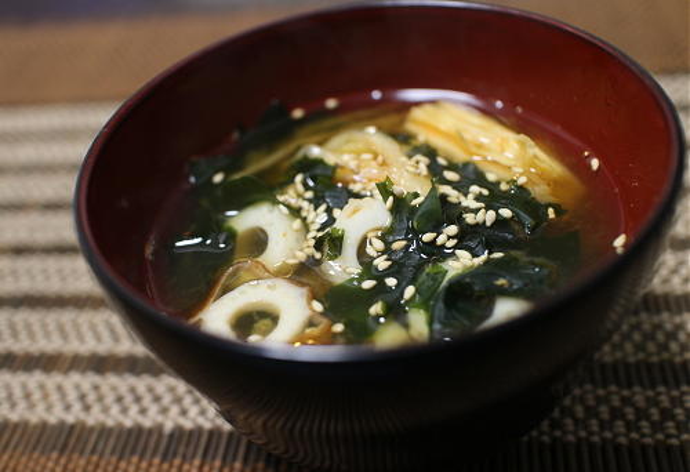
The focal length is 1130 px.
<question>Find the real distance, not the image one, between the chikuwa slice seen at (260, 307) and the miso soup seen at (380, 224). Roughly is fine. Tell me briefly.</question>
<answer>~3 centimetres</answer>
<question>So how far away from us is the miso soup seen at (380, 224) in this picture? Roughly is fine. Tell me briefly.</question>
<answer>23 centimetres, roughly.</answer>
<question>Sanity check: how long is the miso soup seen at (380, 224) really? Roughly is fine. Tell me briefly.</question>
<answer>9 centimetres, roughly.</answer>
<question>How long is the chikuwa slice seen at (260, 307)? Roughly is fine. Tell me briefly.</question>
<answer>2 centimetres end to end.</answer>
